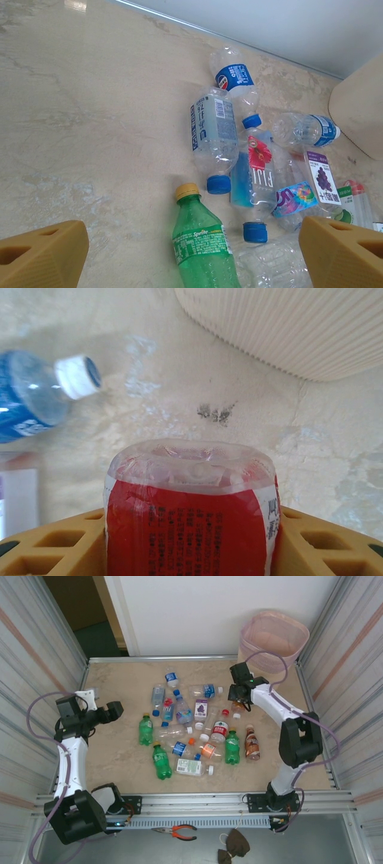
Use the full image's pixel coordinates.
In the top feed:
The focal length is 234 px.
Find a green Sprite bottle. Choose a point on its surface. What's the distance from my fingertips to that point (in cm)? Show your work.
Where the fingertips would meet: pixel (191, 227), depth ≈ 9.4 cm
Green Sprite bottle: pixel (200, 246), depth ≈ 24.2 cm
Ahead = object depth − fingertip depth = 24.2 − 9.4 = 14.8 cm
Right of the fingertips ≈ 1.1 cm
Down from the fingertips ≈ 7.4 cm
Total distance = √(ahead² + right² + down²) = √(14.8² + 1.1² + 7.4²) = 16.6 cm
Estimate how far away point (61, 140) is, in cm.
28.1
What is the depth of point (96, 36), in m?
0.38
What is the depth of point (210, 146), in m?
0.31
